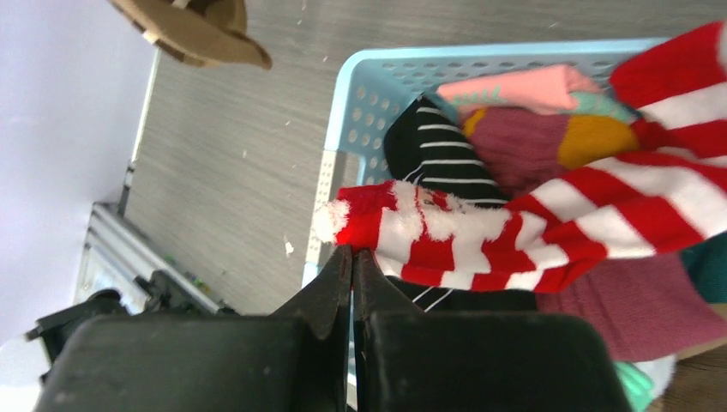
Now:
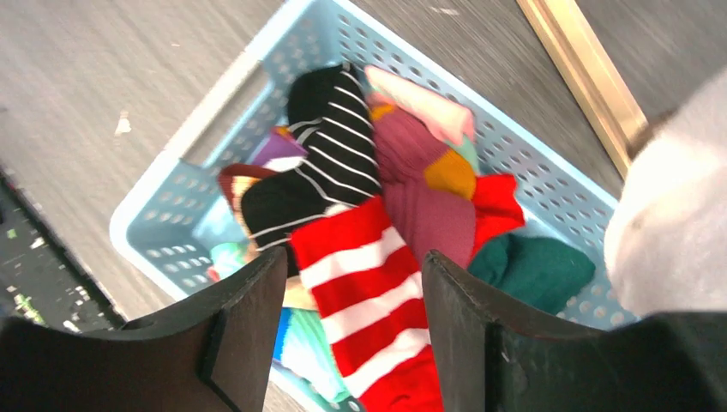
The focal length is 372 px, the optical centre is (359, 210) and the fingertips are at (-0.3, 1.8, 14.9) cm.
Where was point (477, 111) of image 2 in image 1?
[576, 58]
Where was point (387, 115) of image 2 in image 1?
[481, 122]
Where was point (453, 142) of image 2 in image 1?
[566, 109]
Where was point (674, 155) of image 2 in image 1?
out of view
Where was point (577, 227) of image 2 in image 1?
out of view
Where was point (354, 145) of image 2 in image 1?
[462, 174]
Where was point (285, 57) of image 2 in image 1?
[359, 130]
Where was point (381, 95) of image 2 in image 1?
[465, 106]
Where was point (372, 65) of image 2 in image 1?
[441, 84]
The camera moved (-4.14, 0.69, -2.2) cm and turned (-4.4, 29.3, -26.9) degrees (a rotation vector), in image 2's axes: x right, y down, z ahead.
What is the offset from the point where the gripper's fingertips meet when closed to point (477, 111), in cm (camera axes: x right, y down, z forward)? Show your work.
In image 1: (576, 58)
Lens distortion: small
With the camera's turn undone = (576, 58) rotated by (4.4, -29.3, 26.9) degrees = (416, 112)
Parallax in x = 416 − 477 = -61 px
Pixels from centre = 416 − 359 = 57 px
Depth = (focal length × move right − pixels from centre × move ahead) / parallax = (372 × (-4.14) − 57 × (-2.2)) / (-61) = (-1540.08 − (-125.4)) / (-61) = -1414.68 / (-61) = 23.2 cm
Right of the camera = (x − centre x) × depth / focal length = (477 − 359) × 23.2 / 372 = 7.4 cm
Down from the camera = (y − centre y) × depth / focal length = (111 − 210) × 23.2 / 372 = -6.2 cm
Offset = (right, down, depth) − fingertips = (7.4, -6.2, 23.2) − (-0.3, 1.8, 14.9) = (7.7, -8.0, 8.3) cm
Between the fingers? no
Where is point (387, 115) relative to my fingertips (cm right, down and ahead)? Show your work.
In image 1: (481, 122)
Lens distortion: small
With the camera's turn undone = (481, 122) rotated by (4.4, -29.3, 26.9) degrees = (325, 117)
Parallax in x = 325 − 387 = -62 px
Pixels from centre = 325 − 359 = -34 px
Depth = (focal length × move right − pixels from centre × move ahead) / parallax = (372 × (-4.14) − (-34) × (-2.2)) / (-62) = (-1540.08 − 74.8) / (-62) = -1614.88 / (-62) = 26.0 cm
Right of the camera = (x − centre x) × depth / focal length = (387 − 359) × 26.0 / 372 = 2.0 cm
Down from the camera = (y − centre y) × depth / focal length = (115 − 210) × 26.0 / 372 = -6.6 cm
Offset = (right, down, depth) − fingertips = (2.0, -6.6, 26.0) − (-0.3, 1.8, 14.9) = (2.3, -8.4, 11.1) cm
Between the fingers? no
